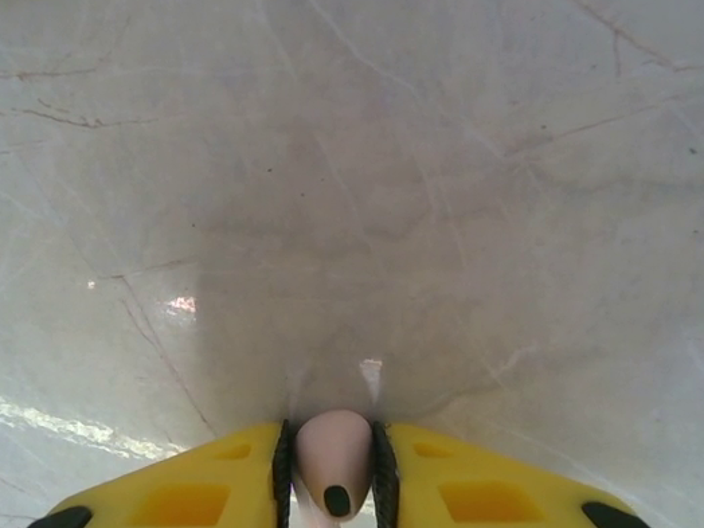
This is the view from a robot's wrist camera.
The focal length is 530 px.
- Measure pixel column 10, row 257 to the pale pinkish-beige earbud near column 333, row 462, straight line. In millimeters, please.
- 60mm.
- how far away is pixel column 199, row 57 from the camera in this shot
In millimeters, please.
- 66mm.
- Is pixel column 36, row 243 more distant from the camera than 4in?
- No.
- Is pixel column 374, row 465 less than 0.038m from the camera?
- No.
